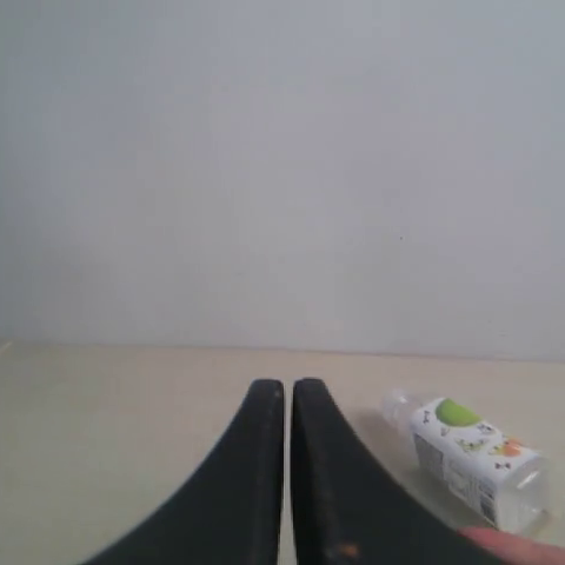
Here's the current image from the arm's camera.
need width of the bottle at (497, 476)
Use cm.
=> 6.6 centimetres wide.
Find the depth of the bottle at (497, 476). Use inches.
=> About 18.6 inches from the camera.
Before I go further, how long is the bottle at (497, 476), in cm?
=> I'd say 18.6 centimetres.
